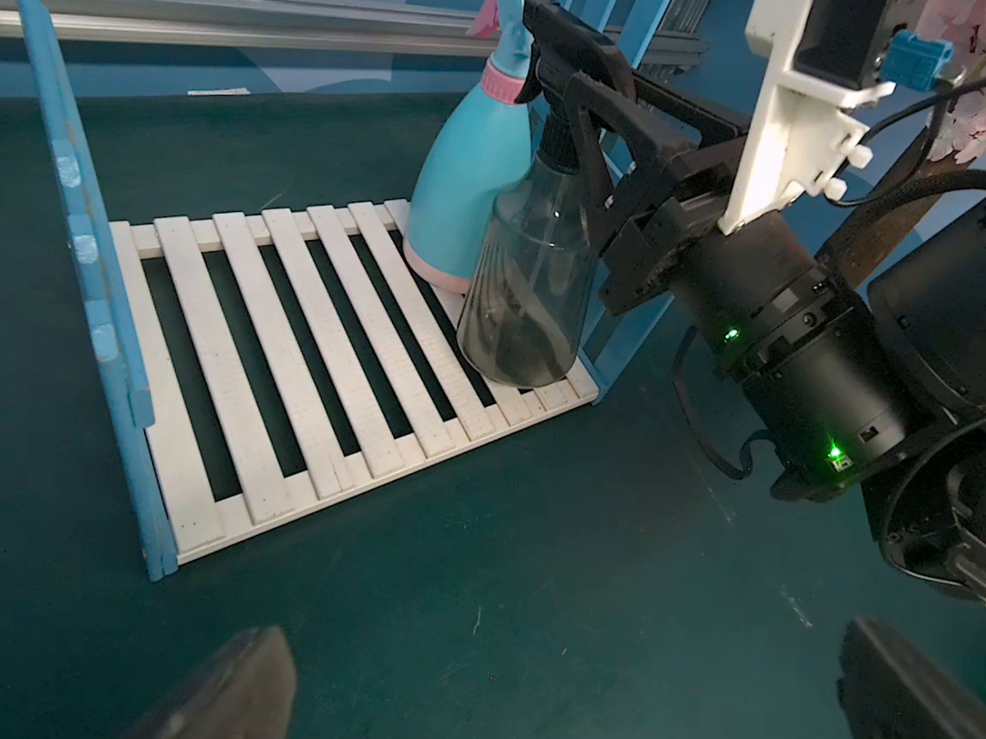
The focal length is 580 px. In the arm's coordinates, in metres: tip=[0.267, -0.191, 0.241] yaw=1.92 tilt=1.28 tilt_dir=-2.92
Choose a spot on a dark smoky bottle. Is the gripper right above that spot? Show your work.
Dark smoky bottle: at (529, 275)
Going straight down, the gripper lands: below the image
Error right in the image: about 0.028 m
Error up in the image: about 0.215 m
Image right, in the arm's axes = (cos(yaw), sin(yaw)) = (cos(1.92), sin(1.92)) = (-0.342, 0.940)
Image up, in the arm's axes = (-sin(yaw), cos(yaw)) = (-0.940, -0.342)
Move = error right * image right + error up * image up = 0.028 * (-0.342, 0.940) + 0.215 * (-0.940, -0.342) = (-0.212, -0.047) m
Target = tip + move = (0.267, -0.191) + (-0.212, -0.047) = (0.055, -0.238) m
Length of the move = sqrt((-0.212)^2 + (-0.047)^2) = 0.217 m
Lined up (within 0.02 m)? 0.217 >= 0.02, so no
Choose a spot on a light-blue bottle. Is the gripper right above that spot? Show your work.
Light-blue bottle: at (467, 177)
Going straight down, the gripper lands: below the image
Error right in the image: about -0.017 m
Error up in the image: about 0.284 m
Image right, in the arm's axes = (cos(yaw), sin(yaw)) = (cos(1.92), sin(1.92)) = (-0.342, 0.940)
Image up, in the arm's axes = (-sin(yaw), cos(yaw)) = (-0.940, -0.342)
Move = error right * image right + error up * image up = -0.017 * (-0.342, 0.940) + 0.284 * (-0.940, -0.342) = (-0.261, -0.113) m
Target = tip + move = (0.267, -0.191) + (-0.261, -0.113) = (0.006, -0.304) m
Length of the move = sqrt((-0.261)^2 + (-0.113)^2) = 0.284 m
Lined up (within 0.02 m)? 0.284 >= 0.02, so no
